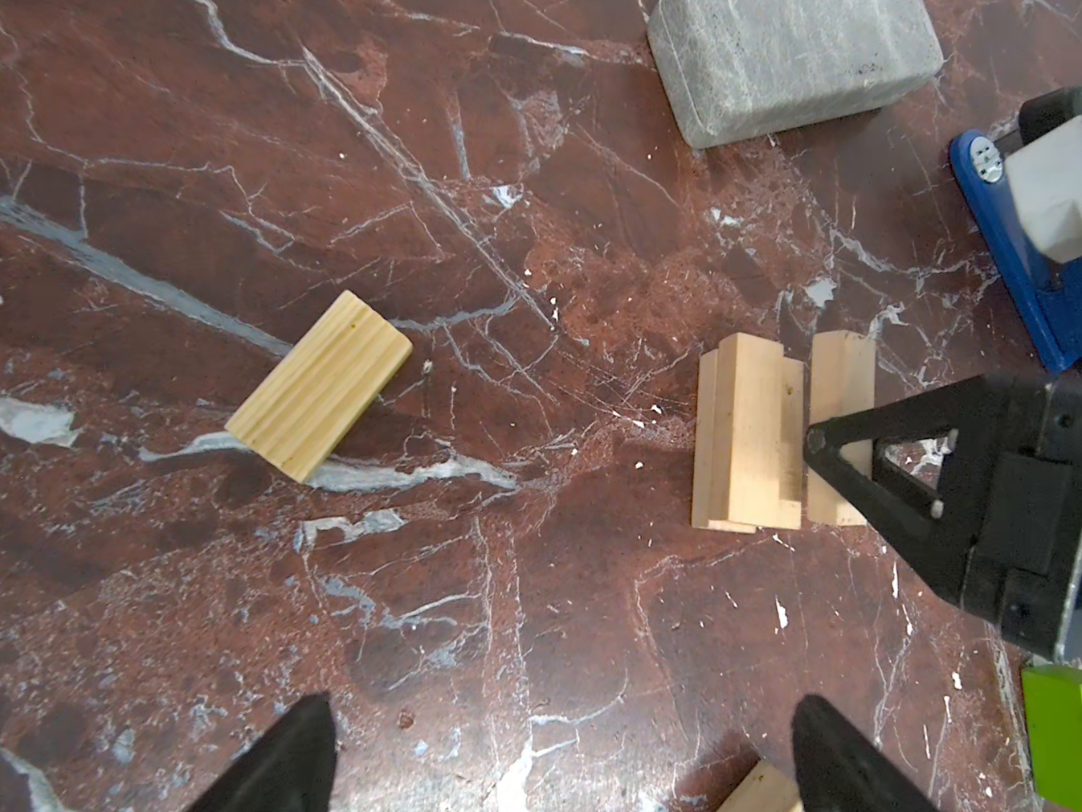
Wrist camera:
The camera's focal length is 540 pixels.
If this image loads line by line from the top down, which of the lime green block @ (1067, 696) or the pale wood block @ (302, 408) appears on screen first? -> the pale wood block
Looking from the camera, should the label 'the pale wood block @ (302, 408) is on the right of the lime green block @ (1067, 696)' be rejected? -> yes
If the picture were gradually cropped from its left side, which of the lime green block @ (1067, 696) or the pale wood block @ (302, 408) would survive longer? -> the lime green block
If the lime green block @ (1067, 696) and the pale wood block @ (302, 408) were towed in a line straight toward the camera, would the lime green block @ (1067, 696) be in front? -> no
